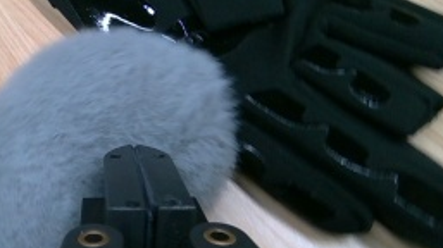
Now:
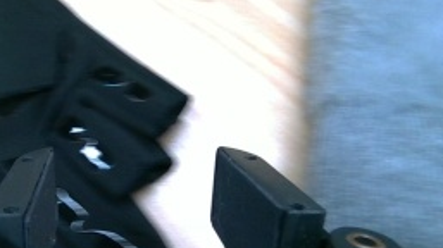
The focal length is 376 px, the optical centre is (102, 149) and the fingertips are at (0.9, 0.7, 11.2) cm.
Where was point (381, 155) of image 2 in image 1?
out of view
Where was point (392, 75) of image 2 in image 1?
out of view
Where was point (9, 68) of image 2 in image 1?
out of view
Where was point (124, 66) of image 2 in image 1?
out of view
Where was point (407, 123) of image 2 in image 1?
out of view
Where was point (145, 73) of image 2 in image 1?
out of view
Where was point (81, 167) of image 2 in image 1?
[347, 102]
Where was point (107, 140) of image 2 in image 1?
[372, 72]
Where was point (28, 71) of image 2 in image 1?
out of view
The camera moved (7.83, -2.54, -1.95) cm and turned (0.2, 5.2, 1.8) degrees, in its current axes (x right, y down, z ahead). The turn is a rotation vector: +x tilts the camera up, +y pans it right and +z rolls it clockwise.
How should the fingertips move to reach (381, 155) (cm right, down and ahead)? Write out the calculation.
Same point in image 1: out of view, so can't triangulate
Estimated depth ≈ 15.5 cm
Right of the camera = (x - centre x) · depth / focal length = (381 - 102) · 15.5 / 376 = 11.5 cm
Down from the camera = (y - centre y) · depth / focal length = (155 - 149) · 15.5 / 376 = 0.2 cm
Offset = (right, down, depth) - fingertips = (11.5, 0.2, 15.5) - (0.9, 0.7, 11.2) = (10.6, -0.5, 4.3) cm
Is that point where the fingertips would close? no
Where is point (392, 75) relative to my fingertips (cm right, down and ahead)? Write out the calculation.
Same point in image 1: out of view, so can't triangulate
Estimated depth ≈ 17.4 cm
Right of the camera ≈ 13.6 cm
Down from the camera ≈ -3.5 cm
Offset = (right, down, depth) - fingertips = (13.6, -3.5, 17.4) - (0.9, 0.7, 11.2) = (12.7, -4.2, 6.2) cm
Is that point where the fingertips would close? no
